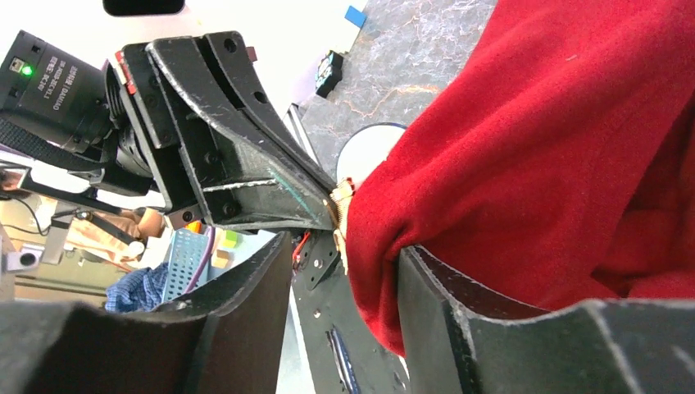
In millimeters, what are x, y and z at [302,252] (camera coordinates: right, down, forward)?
(-54, 67, 438)

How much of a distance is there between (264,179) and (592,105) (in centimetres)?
13.8

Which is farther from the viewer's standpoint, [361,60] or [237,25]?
[237,25]

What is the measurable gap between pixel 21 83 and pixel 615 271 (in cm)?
31.0

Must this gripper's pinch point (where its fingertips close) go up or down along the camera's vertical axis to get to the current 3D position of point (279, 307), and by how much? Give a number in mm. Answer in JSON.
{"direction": "down", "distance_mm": 19}

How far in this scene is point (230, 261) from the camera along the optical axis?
67.8cm

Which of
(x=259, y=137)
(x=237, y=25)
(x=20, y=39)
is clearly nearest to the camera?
(x=259, y=137)

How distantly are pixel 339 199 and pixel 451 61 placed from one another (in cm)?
24.0

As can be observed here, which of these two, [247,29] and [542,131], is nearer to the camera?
[542,131]

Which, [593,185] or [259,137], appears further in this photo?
[259,137]

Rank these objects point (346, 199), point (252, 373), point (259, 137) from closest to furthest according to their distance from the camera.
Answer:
point (252, 373) → point (346, 199) → point (259, 137)

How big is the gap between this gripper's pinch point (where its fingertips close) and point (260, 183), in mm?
55

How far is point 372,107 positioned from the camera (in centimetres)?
42.8

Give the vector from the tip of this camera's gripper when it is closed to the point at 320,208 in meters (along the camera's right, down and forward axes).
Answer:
(-0.010, -0.012, 0.011)

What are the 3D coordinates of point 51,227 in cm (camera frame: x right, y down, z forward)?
(-56.3, 5.6, 67.1)

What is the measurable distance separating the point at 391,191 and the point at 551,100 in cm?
5.8

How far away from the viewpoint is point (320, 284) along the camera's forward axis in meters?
0.390

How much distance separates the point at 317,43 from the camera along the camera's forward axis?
63.1 cm

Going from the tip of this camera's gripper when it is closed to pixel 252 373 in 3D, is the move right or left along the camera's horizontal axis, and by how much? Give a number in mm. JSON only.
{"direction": "left", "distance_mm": 21}

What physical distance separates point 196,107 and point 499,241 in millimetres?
146

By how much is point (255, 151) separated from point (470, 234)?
0.103 meters

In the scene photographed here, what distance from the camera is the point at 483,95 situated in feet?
0.421

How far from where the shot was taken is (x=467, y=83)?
0.131 metres

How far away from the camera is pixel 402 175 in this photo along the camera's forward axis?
0.132 m

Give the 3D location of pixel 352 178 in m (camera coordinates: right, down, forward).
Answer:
(0.003, -0.009, 0.156)

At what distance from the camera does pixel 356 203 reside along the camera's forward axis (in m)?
0.141

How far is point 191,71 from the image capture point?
17.3 cm
